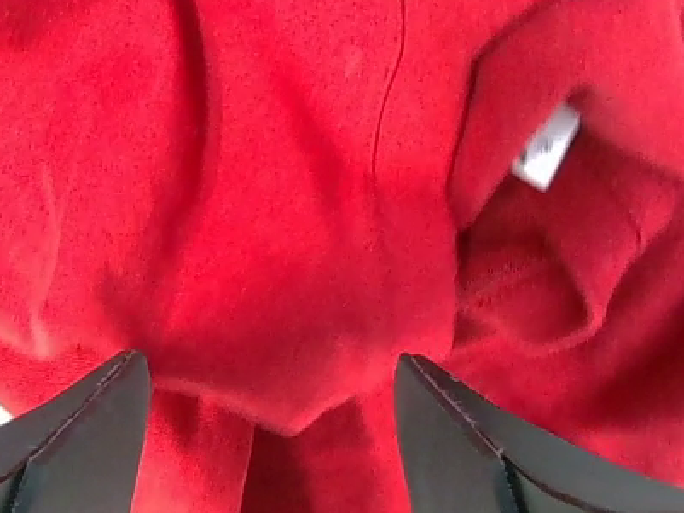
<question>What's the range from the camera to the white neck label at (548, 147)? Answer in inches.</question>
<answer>around 5.6 inches</answer>
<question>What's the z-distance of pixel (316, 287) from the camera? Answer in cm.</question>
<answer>around 16.2 centimetres</answer>
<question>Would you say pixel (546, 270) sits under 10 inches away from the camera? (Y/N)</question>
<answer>Y</answer>
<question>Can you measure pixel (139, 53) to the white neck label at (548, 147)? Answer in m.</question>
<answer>around 0.090 metres</answer>
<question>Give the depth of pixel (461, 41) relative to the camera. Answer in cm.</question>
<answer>around 13.4 centimetres</answer>
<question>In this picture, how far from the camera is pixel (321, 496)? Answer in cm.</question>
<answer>around 23.9 centimetres</answer>
